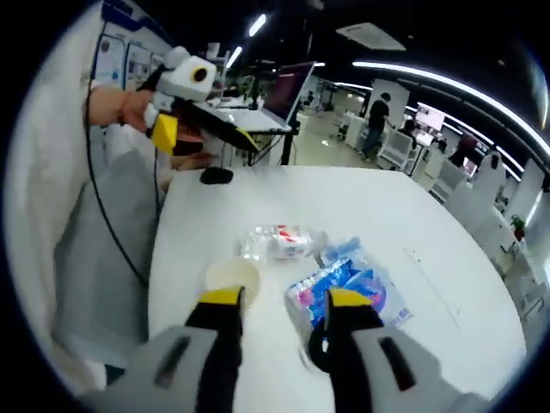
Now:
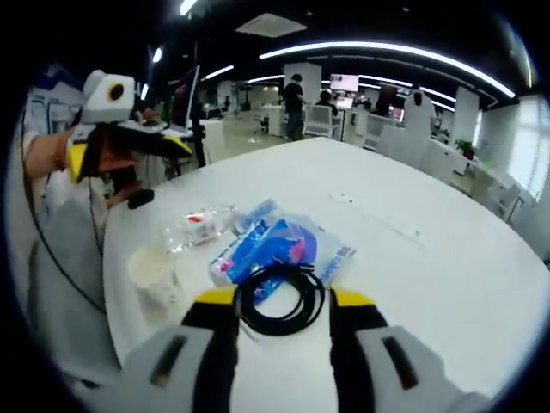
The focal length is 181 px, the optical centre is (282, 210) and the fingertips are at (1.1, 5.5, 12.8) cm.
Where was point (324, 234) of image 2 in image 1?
[393, 290]
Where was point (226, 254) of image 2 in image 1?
[307, 282]
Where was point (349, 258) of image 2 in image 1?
[406, 321]
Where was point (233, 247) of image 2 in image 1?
[315, 277]
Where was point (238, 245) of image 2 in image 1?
[321, 278]
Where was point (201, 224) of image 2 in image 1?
[292, 245]
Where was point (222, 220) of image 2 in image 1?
[311, 246]
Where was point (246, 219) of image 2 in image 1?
[333, 252]
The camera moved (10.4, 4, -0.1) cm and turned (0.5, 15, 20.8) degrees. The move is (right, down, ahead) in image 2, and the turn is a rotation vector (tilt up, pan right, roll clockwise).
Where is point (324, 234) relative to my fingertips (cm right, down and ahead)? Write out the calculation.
In image 1: (393, 290)
Lens distortion: too large to triangulate
Estimated depth ≈ 32.8 cm
Right of the camera ≈ 7.8 cm
Down from the camera ≈ 4.5 cm
Offset = (right, down, depth) - fingertips = (7.8, 4.5, 32.8) - (1.1, 5.5, 12.8) = (6.7, -1.0, 20.0) cm
Is that point where the fingertips would close? no
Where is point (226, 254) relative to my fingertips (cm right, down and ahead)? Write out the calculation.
In image 1: (307, 282)
Lens distortion: too large to triangulate
Estimated depth ≈ 28.9 cm
Right of the camera ≈ -9.5 cm
Down from the camera ≈ 7.5 cm
Offset = (right, down, depth) - fingertips = (-9.5, 7.5, 28.9) - (1.1, 5.5, 12.8) = (-10.6, 2.0, 16.1) cm
Is that point where the fingertips would close? no
